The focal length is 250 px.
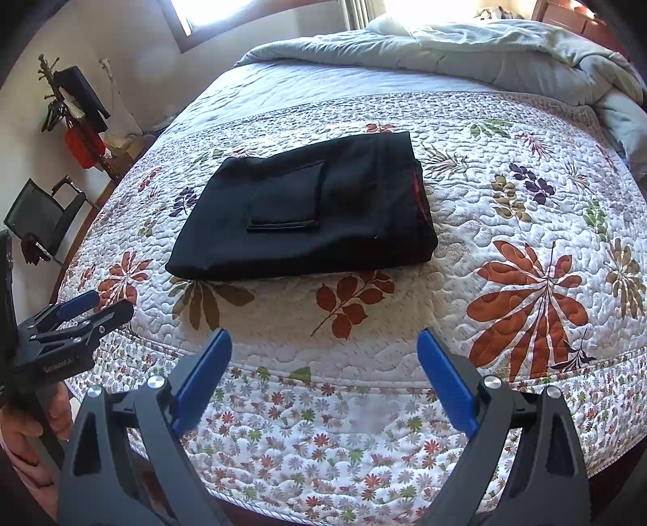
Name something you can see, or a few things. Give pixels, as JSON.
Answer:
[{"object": "chair", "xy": [44, 214]}, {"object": "coat rack", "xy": [56, 92]}]

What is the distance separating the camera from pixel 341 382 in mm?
212

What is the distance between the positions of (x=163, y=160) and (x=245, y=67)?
91.9 cm

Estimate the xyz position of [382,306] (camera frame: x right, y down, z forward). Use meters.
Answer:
(0.056, 0.039, 0.235)

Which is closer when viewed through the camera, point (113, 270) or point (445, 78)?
point (113, 270)

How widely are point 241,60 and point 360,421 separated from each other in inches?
69.45

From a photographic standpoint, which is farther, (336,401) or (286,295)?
(286,295)

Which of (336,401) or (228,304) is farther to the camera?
(228,304)

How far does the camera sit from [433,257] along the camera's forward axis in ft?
0.807

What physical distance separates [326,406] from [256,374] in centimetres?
7.9

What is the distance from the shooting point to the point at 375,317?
0.231 meters

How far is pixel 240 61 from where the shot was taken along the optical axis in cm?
108.4

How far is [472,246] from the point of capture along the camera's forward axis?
239mm

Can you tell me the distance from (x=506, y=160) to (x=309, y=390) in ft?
1.412

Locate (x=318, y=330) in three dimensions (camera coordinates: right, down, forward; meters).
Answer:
(-0.006, 0.063, 0.241)

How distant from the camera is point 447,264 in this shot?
0.776 ft

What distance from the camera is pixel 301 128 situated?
0.480 m

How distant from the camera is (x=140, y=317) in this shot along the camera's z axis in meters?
0.293
